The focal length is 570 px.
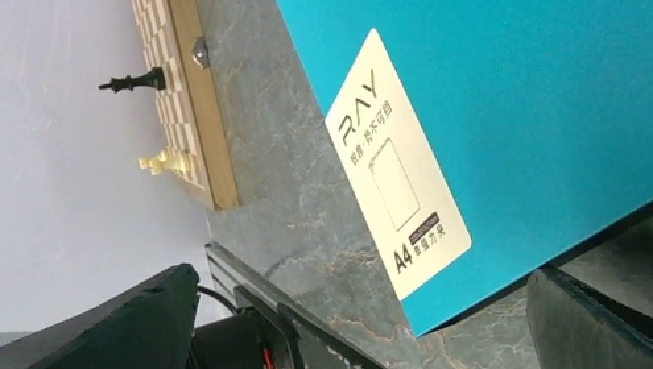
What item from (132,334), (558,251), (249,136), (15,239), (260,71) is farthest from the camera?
(15,239)

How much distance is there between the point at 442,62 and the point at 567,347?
9.0cm

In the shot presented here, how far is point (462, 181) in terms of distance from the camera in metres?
0.17

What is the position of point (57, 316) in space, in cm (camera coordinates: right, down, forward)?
(-35.4, 17.6, 76.7)

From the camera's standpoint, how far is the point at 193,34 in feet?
1.68

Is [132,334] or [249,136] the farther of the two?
[249,136]

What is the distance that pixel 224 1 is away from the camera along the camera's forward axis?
425 millimetres

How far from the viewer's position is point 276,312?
0.50 meters

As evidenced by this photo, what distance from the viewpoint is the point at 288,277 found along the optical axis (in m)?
0.44

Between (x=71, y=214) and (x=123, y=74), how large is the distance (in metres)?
0.20

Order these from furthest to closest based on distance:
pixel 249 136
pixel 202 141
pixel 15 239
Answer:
pixel 15 239, pixel 202 141, pixel 249 136

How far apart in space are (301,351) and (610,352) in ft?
1.24

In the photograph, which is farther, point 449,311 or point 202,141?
point 202,141

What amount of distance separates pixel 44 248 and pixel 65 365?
0.75 meters

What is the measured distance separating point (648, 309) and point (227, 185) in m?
0.44

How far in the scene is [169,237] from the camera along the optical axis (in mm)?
815

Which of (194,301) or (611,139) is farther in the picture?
(194,301)

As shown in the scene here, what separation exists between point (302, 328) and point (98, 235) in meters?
0.45

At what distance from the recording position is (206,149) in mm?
527

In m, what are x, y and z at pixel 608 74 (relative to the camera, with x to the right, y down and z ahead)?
(0.059, -0.023, 0.116)

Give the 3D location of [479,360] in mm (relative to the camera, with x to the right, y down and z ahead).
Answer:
(58, 67, 209)

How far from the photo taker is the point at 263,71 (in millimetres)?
375

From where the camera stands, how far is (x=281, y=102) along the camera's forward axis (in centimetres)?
35.5
